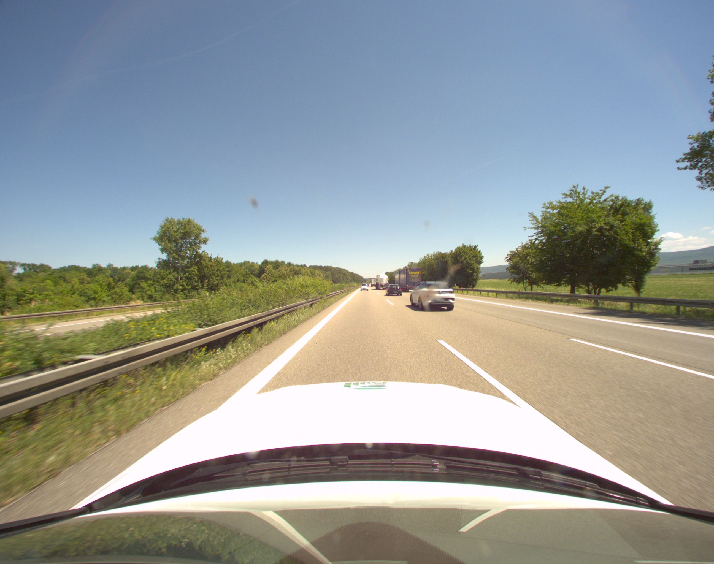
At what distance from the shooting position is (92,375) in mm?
3047

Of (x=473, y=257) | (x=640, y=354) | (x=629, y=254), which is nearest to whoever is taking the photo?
(x=640, y=354)

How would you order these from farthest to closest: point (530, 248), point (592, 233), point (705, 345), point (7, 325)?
point (530, 248)
point (592, 233)
point (705, 345)
point (7, 325)

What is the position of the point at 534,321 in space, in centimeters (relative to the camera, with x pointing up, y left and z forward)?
(-154, -658, 1019)

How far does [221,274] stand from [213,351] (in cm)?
4583

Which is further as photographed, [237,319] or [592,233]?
[592,233]

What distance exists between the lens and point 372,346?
251 inches

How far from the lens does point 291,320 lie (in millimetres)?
9769

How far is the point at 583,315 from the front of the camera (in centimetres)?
1188

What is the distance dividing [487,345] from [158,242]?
141ft

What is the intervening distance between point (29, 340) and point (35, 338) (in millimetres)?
138

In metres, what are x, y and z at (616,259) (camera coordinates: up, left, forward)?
(1.49, -18.53, 19.47)

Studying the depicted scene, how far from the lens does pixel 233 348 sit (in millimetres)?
5916

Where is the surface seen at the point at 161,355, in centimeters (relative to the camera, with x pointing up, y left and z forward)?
(-112, 304, 405)

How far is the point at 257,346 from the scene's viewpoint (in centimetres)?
644

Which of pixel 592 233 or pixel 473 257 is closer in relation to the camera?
pixel 592 233

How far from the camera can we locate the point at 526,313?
1281cm

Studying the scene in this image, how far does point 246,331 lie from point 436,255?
65412mm

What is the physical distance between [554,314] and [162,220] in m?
42.7

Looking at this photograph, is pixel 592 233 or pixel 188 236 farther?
pixel 188 236

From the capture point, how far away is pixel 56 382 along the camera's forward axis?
2756 mm

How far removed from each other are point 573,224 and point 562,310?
13.4 meters

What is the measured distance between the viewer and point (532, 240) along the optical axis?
26.8m
